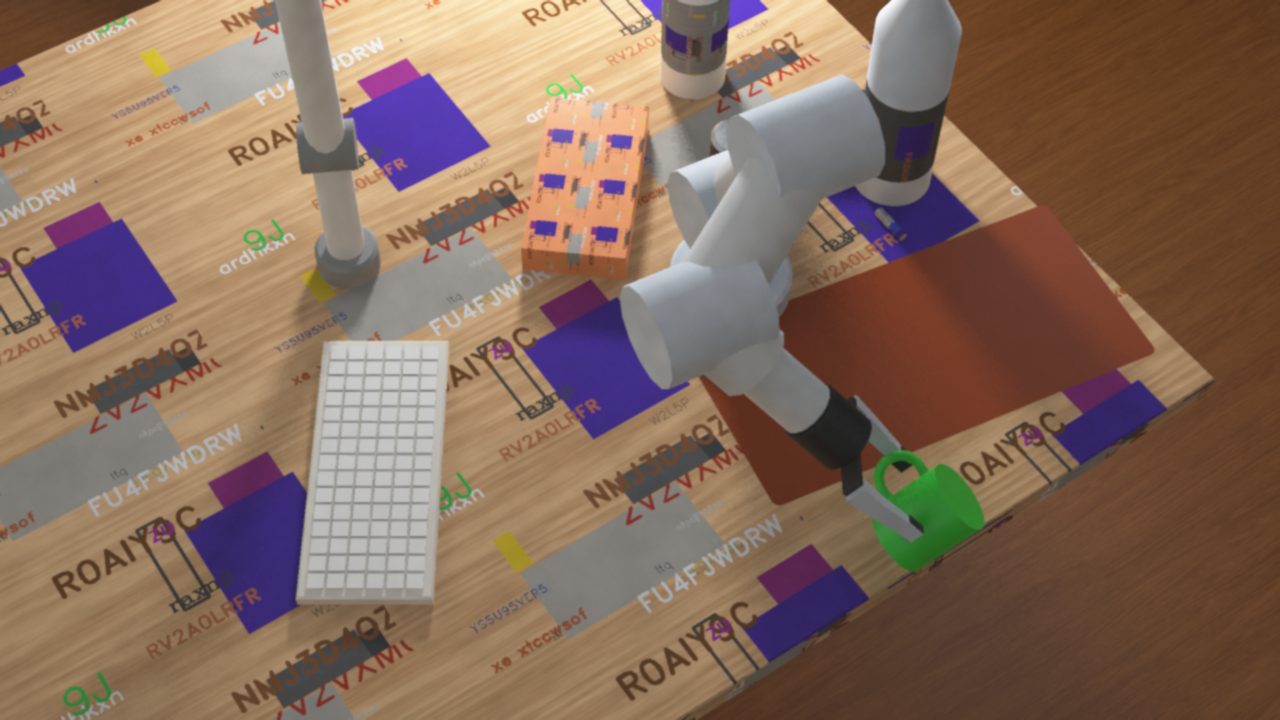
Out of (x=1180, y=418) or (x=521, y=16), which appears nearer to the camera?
(x=521, y=16)

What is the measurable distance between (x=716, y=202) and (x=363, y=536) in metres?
0.473

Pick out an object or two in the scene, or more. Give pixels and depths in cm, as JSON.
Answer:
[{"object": "battery", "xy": [890, 224], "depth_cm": 208.6}, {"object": "box", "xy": [586, 189], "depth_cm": 207.3}]

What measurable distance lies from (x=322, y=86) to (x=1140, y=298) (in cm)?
171.3

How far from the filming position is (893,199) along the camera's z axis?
2.105m

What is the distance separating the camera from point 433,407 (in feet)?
6.355

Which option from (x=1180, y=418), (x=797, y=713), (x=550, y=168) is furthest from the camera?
(x=1180, y=418)

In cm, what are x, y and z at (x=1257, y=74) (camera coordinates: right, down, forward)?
(109.2, -50.5, 336.7)

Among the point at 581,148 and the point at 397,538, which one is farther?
the point at 581,148

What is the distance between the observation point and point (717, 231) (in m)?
1.671

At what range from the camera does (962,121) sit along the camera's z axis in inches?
129.70

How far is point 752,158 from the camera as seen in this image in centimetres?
169.5

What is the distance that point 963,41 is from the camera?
3403mm

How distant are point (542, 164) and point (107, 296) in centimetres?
48.7

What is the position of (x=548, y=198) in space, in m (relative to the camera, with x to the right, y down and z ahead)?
(-0.099, -0.175, 2.065)

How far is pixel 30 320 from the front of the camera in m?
2.010

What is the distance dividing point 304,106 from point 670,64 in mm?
513

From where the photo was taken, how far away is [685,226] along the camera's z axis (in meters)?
1.931
